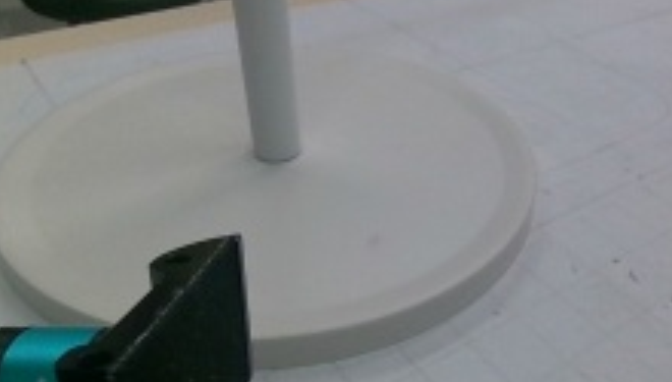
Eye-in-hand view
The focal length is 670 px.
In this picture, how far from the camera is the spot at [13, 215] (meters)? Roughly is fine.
0.24 meters
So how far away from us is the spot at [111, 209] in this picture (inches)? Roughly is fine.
10 inches
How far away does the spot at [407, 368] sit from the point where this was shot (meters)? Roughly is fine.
0.19 meters
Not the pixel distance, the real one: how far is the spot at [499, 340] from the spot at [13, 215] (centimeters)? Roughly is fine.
17 centimeters
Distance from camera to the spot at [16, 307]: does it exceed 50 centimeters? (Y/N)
N
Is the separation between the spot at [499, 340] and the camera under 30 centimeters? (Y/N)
Y
